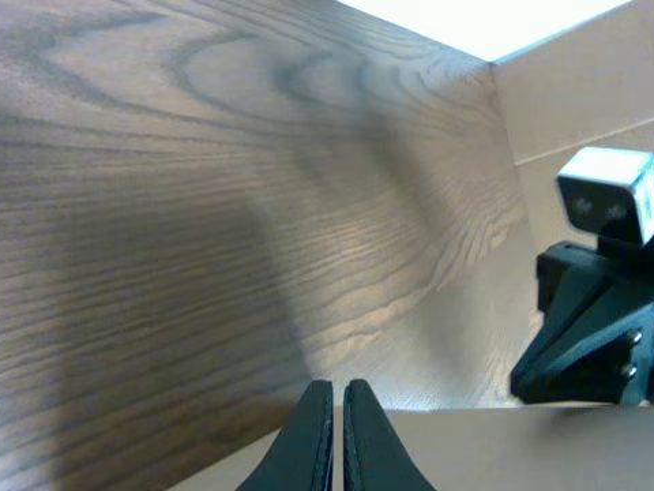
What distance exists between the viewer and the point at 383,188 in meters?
0.496

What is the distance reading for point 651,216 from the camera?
0.209m

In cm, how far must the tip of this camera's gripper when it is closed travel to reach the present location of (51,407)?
18.4

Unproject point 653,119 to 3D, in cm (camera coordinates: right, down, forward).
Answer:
(59.8, -23.1, 79.1)

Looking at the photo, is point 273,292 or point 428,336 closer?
point 273,292

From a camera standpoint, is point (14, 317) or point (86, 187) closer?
point (14, 317)

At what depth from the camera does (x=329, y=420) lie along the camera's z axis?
7.7 cm

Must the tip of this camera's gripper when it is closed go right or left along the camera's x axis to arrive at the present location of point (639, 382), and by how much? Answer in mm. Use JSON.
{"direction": "right", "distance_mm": 162}

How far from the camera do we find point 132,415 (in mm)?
242

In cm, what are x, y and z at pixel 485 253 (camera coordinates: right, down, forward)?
(25.7, 1.2, 71.0)

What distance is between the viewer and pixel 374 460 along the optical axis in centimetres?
6.0

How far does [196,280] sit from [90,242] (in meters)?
0.069

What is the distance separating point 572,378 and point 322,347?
19.5cm

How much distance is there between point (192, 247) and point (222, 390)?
0.095 m

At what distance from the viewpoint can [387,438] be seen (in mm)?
67

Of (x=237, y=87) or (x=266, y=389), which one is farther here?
(x=237, y=87)

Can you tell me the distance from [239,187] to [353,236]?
14.1 centimetres

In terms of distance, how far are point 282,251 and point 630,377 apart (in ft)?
0.789

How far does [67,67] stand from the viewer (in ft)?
0.818

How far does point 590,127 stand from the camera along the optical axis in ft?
2.785

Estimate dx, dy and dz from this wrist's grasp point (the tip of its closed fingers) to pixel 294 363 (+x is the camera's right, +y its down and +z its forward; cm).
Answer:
(-2.6, 5.7, 24.8)

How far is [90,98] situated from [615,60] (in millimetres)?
903

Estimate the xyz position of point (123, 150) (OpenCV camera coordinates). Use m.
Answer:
(-0.122, -0.057, 0.266)

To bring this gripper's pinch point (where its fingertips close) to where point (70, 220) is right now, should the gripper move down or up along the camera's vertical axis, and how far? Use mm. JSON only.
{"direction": "up", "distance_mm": 47}

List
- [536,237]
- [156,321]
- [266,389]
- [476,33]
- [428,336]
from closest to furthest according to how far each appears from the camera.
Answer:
[156,321], [266,389], [428,336], [476,33], [536,237]

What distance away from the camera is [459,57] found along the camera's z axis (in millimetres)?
787

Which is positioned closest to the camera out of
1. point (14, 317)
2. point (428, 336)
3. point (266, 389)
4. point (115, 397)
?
point (14, 317)
